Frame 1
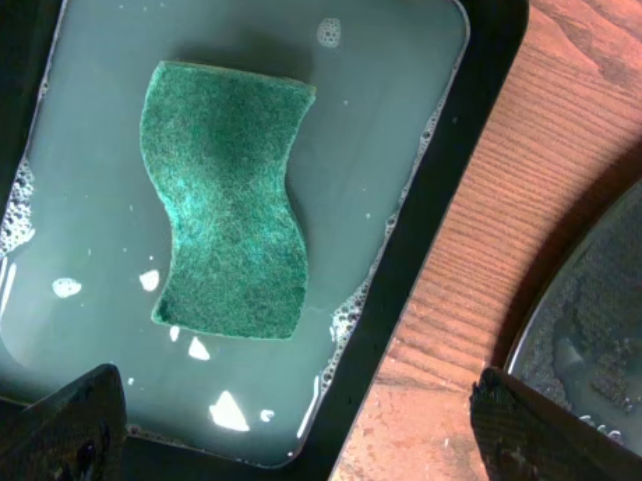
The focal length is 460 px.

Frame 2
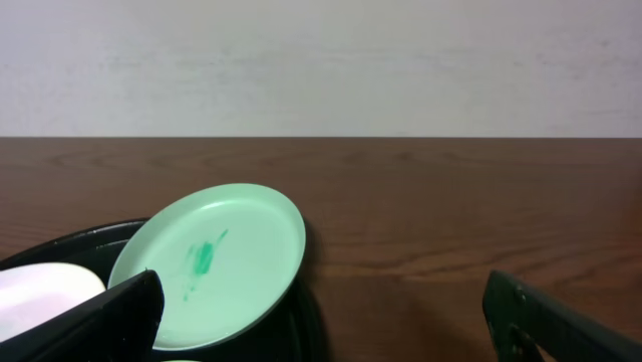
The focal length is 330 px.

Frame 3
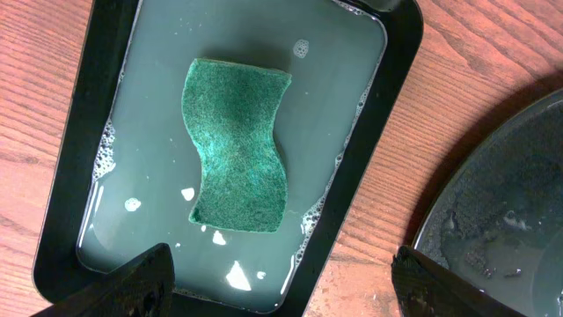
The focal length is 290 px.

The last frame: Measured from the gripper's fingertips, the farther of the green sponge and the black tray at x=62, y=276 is the black tray.
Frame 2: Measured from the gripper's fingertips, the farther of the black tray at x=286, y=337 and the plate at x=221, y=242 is the plate.
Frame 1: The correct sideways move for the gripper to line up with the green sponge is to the left.
